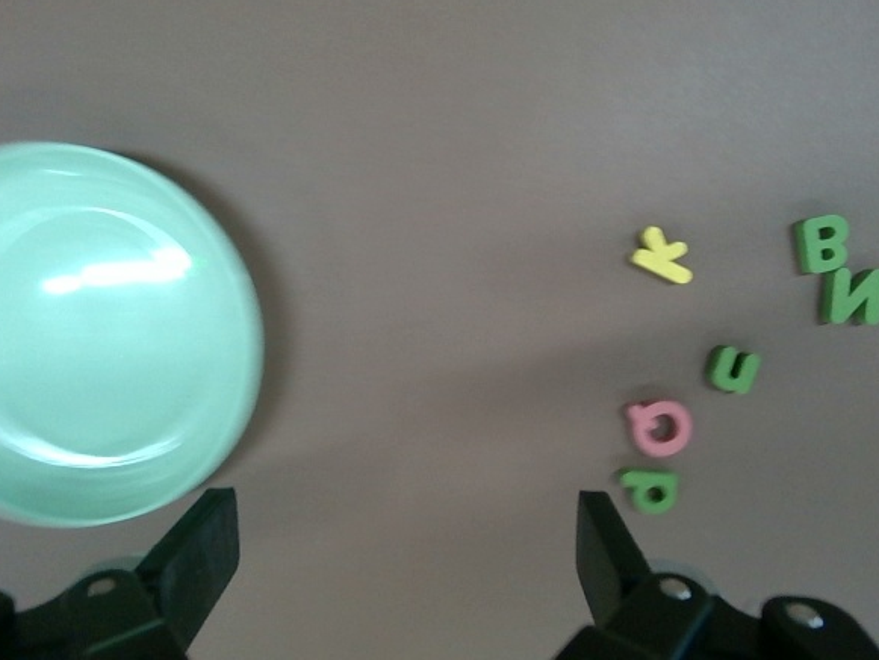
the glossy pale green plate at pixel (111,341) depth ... 321 millimetres
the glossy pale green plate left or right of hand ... left
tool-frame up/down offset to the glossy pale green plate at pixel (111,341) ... 27 millimetres up
